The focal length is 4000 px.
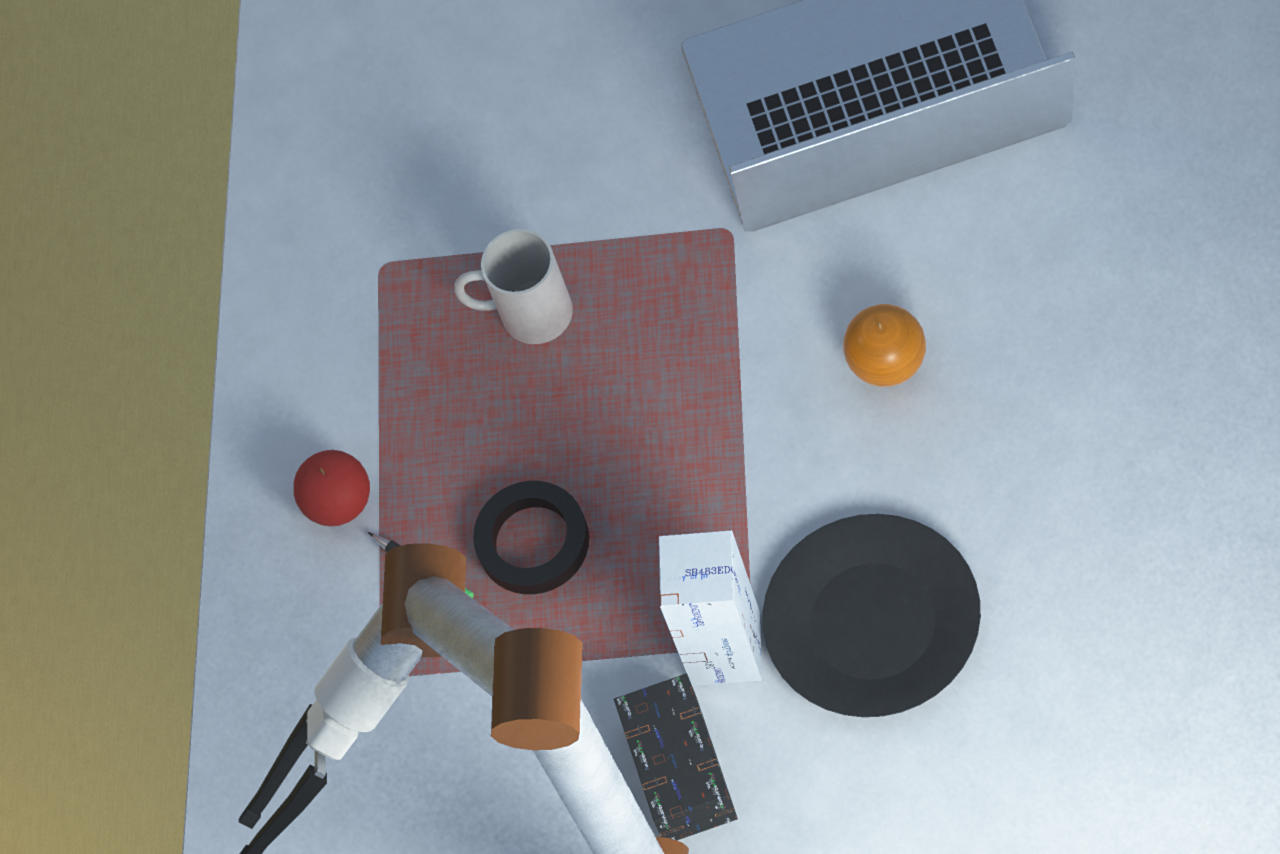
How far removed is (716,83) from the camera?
417.7 centimetres

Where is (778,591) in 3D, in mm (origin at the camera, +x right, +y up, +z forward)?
(136, -161, 3919)

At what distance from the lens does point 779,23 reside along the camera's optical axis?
419.6 centimetres

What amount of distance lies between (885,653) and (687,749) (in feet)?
0.743

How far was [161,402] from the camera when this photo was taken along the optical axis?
5117mm

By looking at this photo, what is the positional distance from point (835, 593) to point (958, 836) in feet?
0.916

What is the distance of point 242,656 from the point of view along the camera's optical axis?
3999 mm

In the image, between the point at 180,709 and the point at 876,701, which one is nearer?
the point at 876,701

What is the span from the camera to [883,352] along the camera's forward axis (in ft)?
12.964

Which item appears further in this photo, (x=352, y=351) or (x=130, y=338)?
(x=130, y=338)

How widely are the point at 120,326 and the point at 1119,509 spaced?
1.709m

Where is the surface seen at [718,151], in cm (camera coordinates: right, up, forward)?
(8.1, 28.5, 414.4)

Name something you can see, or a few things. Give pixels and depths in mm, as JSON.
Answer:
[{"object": "box", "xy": [675, 758], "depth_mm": 3808}]

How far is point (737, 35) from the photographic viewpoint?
4198mm

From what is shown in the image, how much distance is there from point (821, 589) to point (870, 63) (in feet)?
1.928

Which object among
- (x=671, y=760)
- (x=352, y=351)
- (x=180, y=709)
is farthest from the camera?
(x=180, y=709)

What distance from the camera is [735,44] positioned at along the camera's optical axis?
4.194m

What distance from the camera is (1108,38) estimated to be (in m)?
4.141
